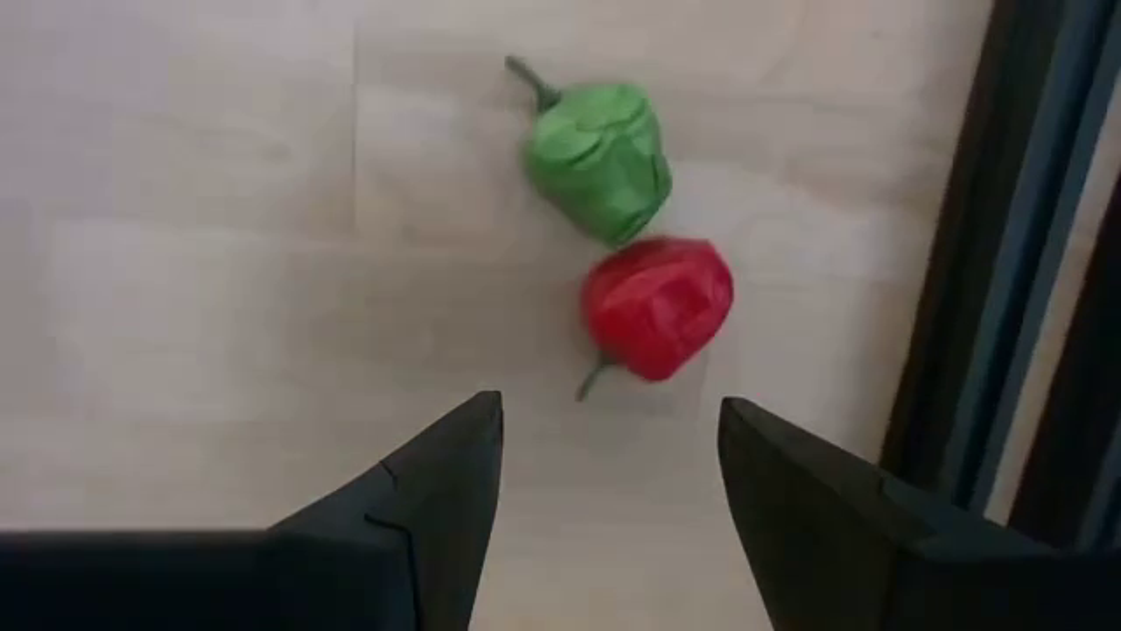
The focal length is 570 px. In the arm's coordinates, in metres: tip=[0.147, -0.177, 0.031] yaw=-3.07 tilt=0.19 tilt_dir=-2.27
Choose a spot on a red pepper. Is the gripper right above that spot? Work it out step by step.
Red pepper: pixel (657, 307)
Spot straight below the gripper: (586, 358)
Gap right in the image ≈ 0.012 m
Gap up in the image ≈ 0.016 m
Image right, in the arm's axes = (cos(yaw), sin(yaw)) = (cos(-3.07), sin(-3.07)) = (-0.997, -0.072)
Image up, in the arm's axes = (-sin(yaw), cos(yaw)) = (0.072, -0.997)
Move = gap right × image right + gap up × image up = 0.012 × (-0.997, -0.072) + 0.016 × (0.072, -0.997) = (-0.011, -0.017) m
Target = tip + move = (0.147, -0.177) + (-0.011, -0.017) = (0.136, -0.194) m
Distance to move = √((-0.011)² + (-0.017)²) = 0.02025 m
Lined up (within 0.02 m)? 0.02025 ≥ 0.02, so no
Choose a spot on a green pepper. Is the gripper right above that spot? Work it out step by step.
Green pepper: pixel (601, 158)
Spot straight below the gripper: (586, 358)
Gap right in the image ≈ -0.001 m
Gap up in the image ≈ 0.048 m
Image right, in the arm's axes = (cos(yaw), sin(yaw)) = (cos(-3.07), sin(-3.07)) = (-0.997, -0.072)
Image up, in the arm's axes = (-sin(yaw), cos(yaw)) = (0.072, -0.997)
Move = gap right × image right + gap up × image up = -0.001 × (-0.997, -0.072) + 0.048 × (0.072, -0.997) = (0.004, -0.048) m
Target = tip + move = (0.147, -0.177) + (0.004, -0.048) = (0.151, -0.225) m
Distance to move = √(0.004² + (-0.048)²) = 0.048 m
Lined up (within 0.02 m)? 0.048 ≥ 0.02, so no
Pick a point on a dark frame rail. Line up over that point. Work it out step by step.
Dark frame rail: pixel (981, 263)
Spot straight below the gripper: (586, 358)
Gap right in the image ≈ 0.102 m
Gap up in the image ≈ 0.023 m
Image right, in the arm's axes = (cos(yaw), sin(yaw)) = (cos(-3.07), sin(-3.07)) = (-0.997, -0.072)
Image up, in the arm's axes = (-sin(yaw), cos(yaw)) = (0.072, -0.997)
Move = gap right × image right + gap up × image up = 0.102 × (-0.997, -0.072) + 0.023 × (0.072, -0.997) = (-0.100, -0.030) m
Target = tip + move = (0.147, -0.177) + (-0.100, -0.030) = (0.047, -0.207) m
Distance to move = √((-0.100)² + (-0.030)²) = 0.104 m
Lined up to begin with (within 0.02 m)? 0.104 ≥ 0.02, so no
